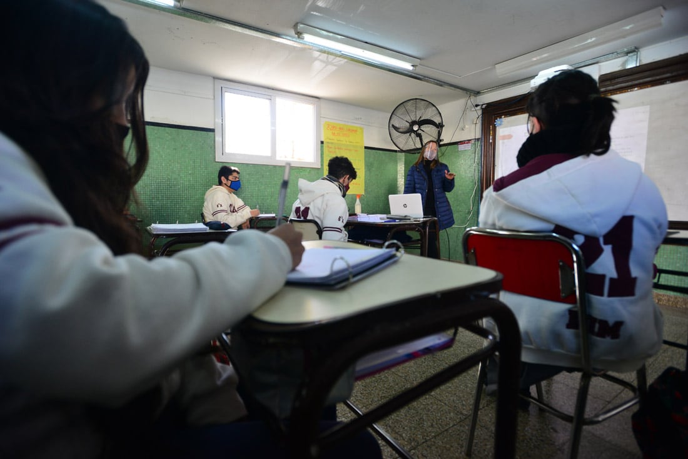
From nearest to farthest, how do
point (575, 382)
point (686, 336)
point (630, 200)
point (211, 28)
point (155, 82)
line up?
point (630, 200)
point (575, 382)
point (686, 336)
point (211, 28)
point (155, 82)

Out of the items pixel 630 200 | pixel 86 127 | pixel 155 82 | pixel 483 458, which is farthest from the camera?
pixel 155 82

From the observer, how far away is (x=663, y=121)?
2879mm

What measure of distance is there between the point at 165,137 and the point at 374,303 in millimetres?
4004

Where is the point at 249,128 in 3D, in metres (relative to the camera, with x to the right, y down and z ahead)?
(-1.24, -1.31, 4.16)

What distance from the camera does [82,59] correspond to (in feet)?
1.32

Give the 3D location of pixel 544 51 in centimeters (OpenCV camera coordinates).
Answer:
(198, -176, 315)

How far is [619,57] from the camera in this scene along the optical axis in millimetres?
3219

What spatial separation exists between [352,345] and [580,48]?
154 inches

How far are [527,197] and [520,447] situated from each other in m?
0.88

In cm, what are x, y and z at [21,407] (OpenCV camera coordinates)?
(-29, 16, 29)

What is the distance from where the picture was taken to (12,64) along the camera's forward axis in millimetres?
360

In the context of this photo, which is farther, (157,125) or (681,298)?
(157,125)

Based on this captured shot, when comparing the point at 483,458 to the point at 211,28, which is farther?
the point at 211,28

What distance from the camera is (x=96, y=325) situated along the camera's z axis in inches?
10.4

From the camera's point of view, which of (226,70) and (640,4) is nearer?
(640,4)

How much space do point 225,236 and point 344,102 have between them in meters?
3.29

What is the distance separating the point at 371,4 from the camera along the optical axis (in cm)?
246

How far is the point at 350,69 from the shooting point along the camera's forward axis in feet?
11.7

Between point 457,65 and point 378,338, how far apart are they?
393 cm

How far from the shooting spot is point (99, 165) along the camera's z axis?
44 centimetres

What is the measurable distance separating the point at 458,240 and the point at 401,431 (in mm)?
3871

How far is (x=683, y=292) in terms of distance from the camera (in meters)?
1.09
